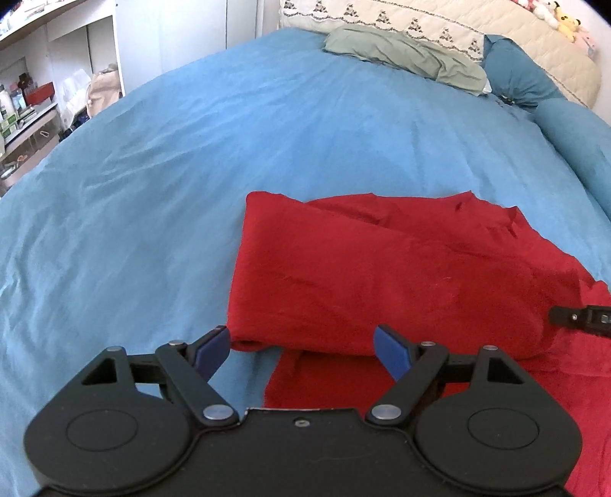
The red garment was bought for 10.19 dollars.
[request] What depth would a depth sensor at the camera report for the blue bed seen at column 191, row 172?
[reply] ~296 millimeters
[request] Tell me the distance from the viewpoint to the red garment seen at column 382, row 275.
[reply] ~214 millimeters
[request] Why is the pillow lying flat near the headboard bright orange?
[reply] It isn't orange; the pillow lying flat near the headboard is a muted grey-green.
[request] Tell me the distance between the camera and the spot at column 318, row 114.
[reply] ~417 millimeters
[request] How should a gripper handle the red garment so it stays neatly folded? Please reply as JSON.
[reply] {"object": "red garment", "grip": "pinch the layers gently near a folded edge", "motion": "lift slowly and keep it level", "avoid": "dragging it or pulling on a single layer"}
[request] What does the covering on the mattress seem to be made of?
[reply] It seems to be made of a soft woven fabric, perhaps cotton.
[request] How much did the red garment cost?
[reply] The red garment cost 10.19 dollars.
